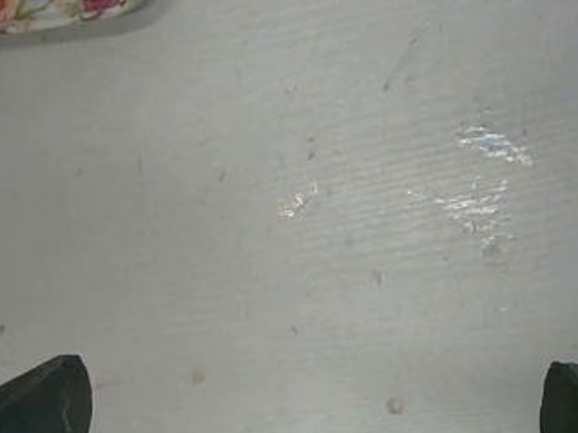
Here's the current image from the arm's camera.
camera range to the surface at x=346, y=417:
11.2 inches
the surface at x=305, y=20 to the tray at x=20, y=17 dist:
4.8 inches
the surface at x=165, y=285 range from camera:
12.2 inches
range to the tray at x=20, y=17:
13.1 inches
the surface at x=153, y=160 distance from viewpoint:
12.4 inches
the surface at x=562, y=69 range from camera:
10.3 inches
